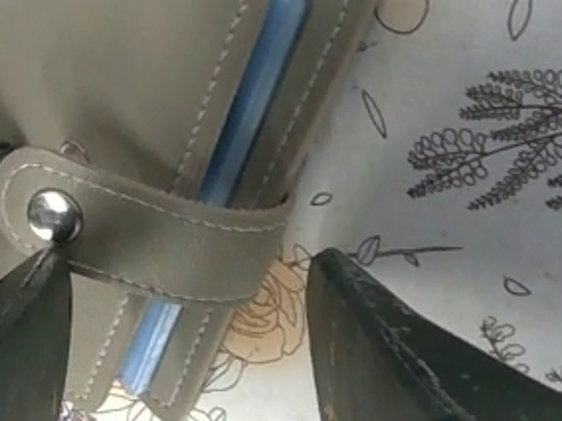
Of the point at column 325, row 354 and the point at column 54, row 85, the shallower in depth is the point at column 325, row 354.
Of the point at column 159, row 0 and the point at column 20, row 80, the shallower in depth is the point at column 159, row 0.
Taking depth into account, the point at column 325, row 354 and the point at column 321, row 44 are 0.050 m apart.
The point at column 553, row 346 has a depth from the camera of 0.142 m.
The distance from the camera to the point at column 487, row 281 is 0.145 m.
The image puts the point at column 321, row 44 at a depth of 0.140 m.
